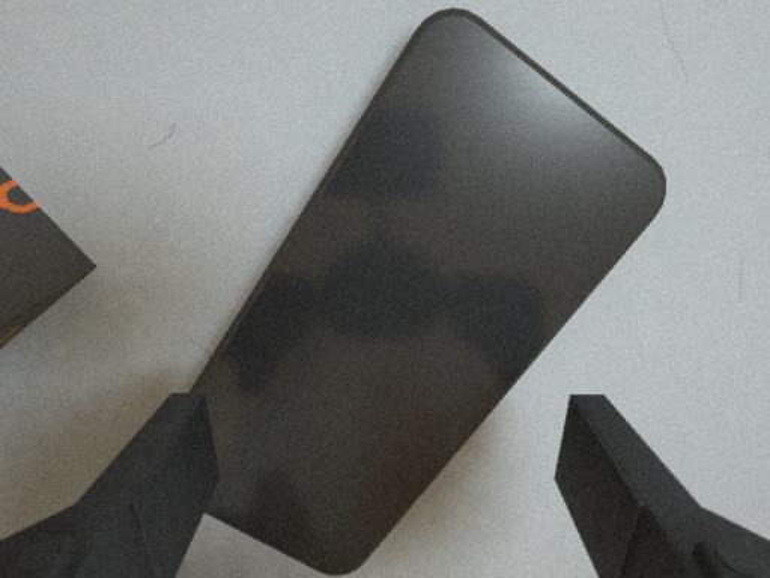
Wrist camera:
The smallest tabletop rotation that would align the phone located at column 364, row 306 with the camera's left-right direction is 56°.
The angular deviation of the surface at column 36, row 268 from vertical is 39°.
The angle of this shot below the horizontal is 74°.
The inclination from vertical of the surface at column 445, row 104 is 90°.
